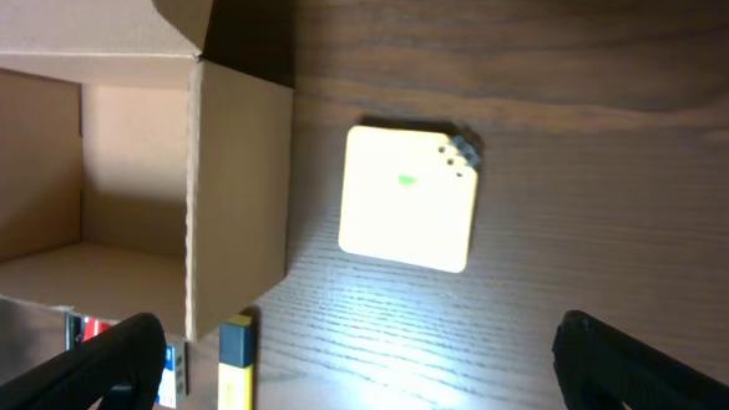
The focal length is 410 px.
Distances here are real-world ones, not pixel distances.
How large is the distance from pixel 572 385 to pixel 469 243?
0.541 ft

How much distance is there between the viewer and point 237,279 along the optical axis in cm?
22.7

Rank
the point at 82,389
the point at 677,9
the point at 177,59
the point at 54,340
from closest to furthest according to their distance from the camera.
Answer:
the point at 82,389 < the point at 177,59 < the point at 677,9 < the point at 54,340

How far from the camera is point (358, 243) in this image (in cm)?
25.8

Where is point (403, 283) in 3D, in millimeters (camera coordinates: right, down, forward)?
(25, 51, 267)

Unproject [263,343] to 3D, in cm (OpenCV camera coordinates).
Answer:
(-7.5, 10.3, 30.2)

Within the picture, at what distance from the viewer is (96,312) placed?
21.4cm

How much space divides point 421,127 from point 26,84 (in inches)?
10.85

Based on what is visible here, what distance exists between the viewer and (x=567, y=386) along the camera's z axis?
0.09 m

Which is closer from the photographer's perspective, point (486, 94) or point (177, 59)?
point (177, 59)

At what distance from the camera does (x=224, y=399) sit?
303 mm

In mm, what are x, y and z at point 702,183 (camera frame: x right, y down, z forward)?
(178, -11, 215)

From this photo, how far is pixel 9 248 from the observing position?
0.28 m

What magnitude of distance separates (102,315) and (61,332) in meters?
0.20

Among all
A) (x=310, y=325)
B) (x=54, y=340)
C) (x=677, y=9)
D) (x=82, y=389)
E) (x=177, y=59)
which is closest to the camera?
(x=82, y=389)

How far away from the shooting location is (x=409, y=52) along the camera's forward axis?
0.24m

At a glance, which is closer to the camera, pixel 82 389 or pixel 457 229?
pixel 82 389

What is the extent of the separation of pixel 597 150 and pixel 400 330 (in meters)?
0.16

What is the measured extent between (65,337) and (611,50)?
468 mm

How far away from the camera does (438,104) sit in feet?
0.80

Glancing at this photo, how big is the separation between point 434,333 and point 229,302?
131 mm

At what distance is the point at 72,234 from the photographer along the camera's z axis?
0.32m
